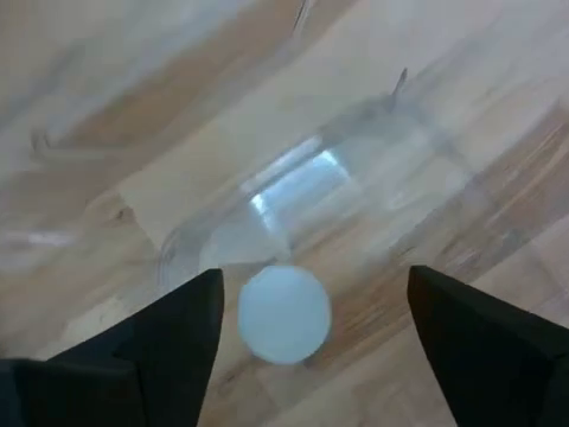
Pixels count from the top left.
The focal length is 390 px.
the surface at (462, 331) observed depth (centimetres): 7.8
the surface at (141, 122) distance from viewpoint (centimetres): 18.2
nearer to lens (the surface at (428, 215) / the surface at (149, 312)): surface at (149, 312)
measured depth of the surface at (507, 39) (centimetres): 17.1
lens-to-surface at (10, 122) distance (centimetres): 18.7
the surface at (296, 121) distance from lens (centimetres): 17.6
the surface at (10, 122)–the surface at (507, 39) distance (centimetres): 23.9
